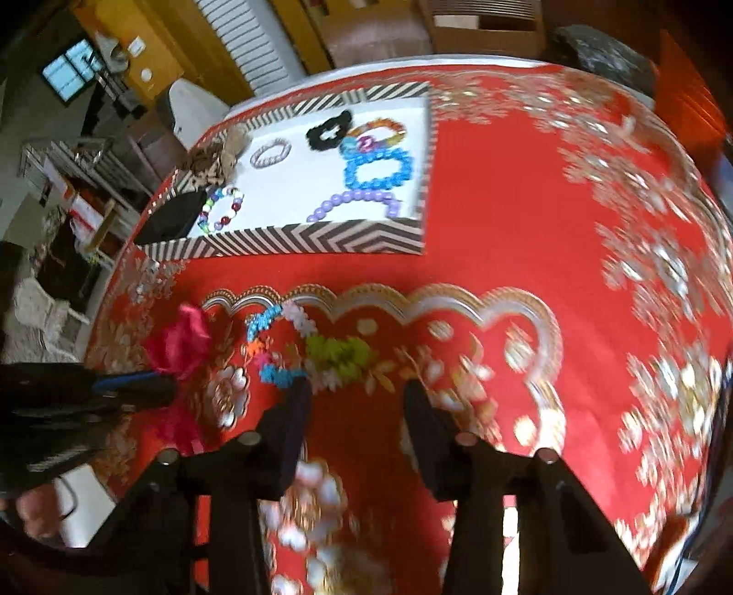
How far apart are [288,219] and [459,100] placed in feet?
0.866

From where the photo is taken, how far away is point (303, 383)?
0.383 feet

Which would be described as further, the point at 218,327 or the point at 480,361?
the point at 218,327

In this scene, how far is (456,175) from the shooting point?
0.202m

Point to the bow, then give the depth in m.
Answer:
[181,342], 0.158 m

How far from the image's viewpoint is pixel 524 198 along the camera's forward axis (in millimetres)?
175

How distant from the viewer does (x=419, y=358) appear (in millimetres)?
154

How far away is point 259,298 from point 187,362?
0.247 feet

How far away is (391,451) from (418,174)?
0.206 m

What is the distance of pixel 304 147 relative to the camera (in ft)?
0.935

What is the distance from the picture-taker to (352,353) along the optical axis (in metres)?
0.160

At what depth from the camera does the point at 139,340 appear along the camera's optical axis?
0.246 m

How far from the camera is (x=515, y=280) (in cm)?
15.3

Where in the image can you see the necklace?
(303, 348)

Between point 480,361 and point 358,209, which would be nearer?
point 480,361

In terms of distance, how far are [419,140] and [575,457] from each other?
0.284m

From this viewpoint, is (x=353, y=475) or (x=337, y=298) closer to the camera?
(x=353, y=475)

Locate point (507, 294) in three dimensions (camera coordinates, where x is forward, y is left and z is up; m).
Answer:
(0.152, -0.093, 0.011)

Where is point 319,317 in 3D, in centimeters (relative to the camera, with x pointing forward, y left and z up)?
(18.4, 2.3, -0.3)

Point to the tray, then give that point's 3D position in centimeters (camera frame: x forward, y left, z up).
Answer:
(292, 240), at (19.3, 4.4, 5.2)
